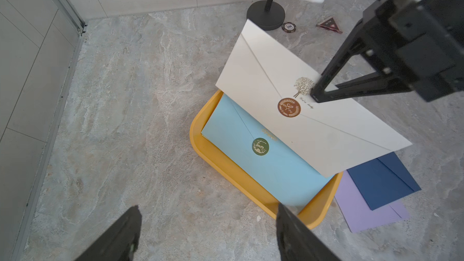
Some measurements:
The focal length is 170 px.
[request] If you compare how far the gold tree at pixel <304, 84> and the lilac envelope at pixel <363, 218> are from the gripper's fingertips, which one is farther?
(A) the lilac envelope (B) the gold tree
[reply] A
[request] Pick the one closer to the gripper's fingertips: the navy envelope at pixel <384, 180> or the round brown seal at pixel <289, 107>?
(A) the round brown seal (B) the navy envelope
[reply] A
